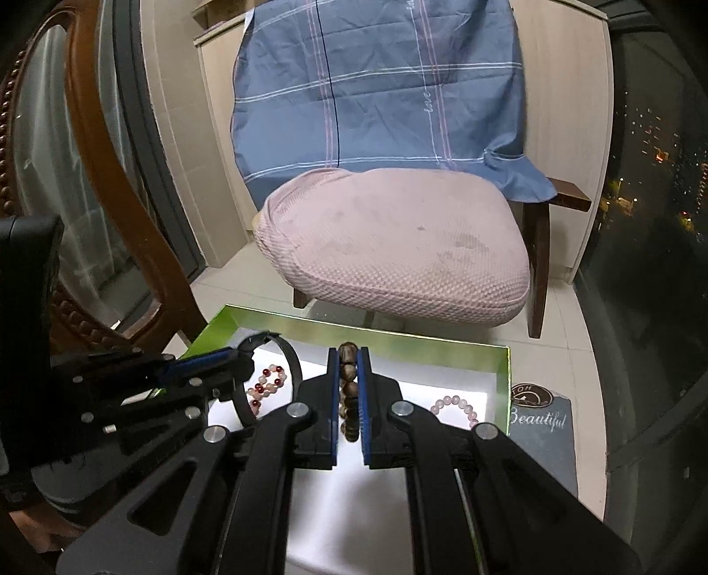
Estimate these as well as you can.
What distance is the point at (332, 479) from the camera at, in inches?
7.2 in.
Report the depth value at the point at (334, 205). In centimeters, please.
39.4 cm.
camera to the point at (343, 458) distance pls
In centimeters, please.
19.8 cm.
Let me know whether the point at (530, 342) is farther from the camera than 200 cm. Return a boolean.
False
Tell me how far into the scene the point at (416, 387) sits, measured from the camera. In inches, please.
9.3 in.
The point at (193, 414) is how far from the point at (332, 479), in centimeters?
15.1 cm.
